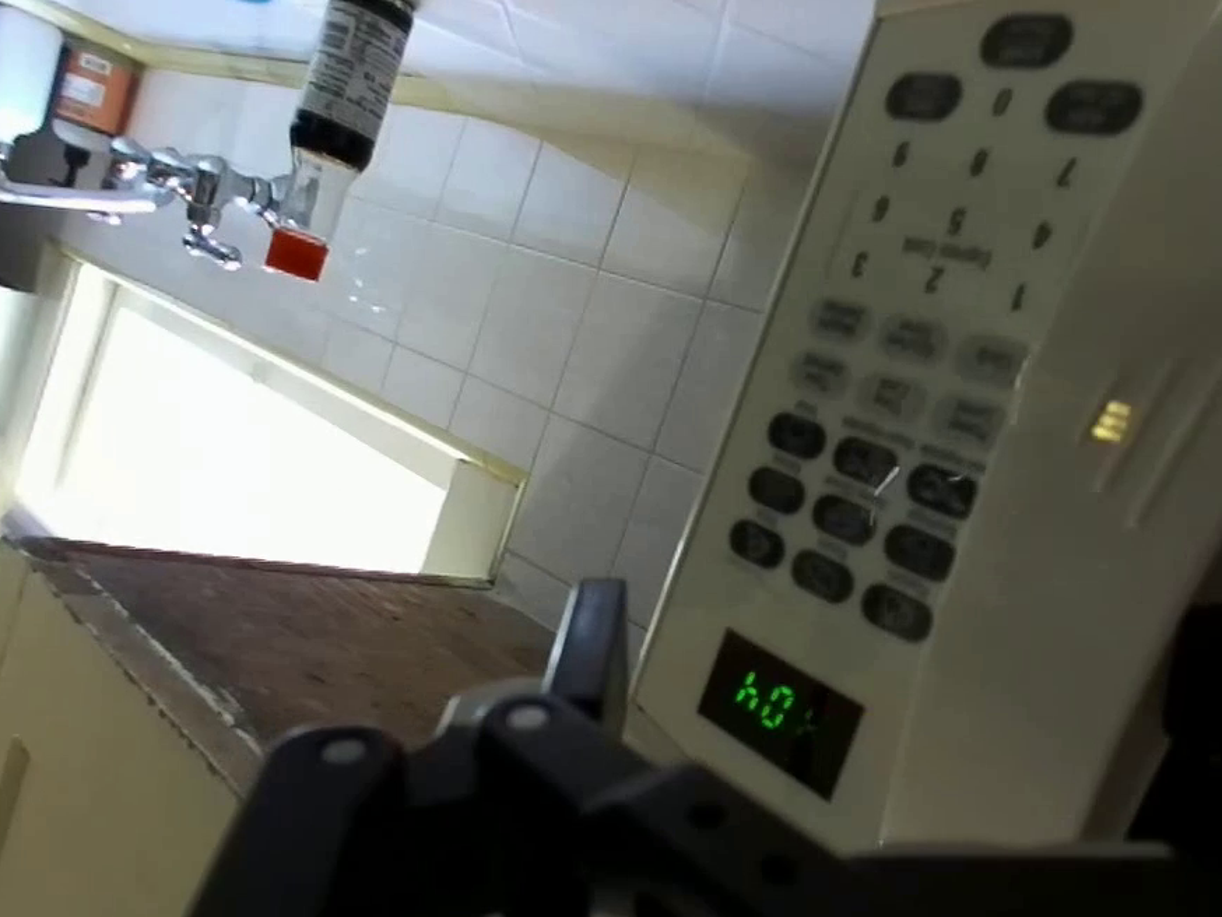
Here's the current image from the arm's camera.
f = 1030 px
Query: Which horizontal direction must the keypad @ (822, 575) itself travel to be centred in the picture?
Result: Left.
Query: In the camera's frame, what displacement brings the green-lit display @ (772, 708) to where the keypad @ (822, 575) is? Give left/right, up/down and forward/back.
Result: Right 1.0 centimetres, then up 2.7 centimetres, then back 0.4 centimetres.
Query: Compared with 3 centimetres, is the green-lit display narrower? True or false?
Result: True.
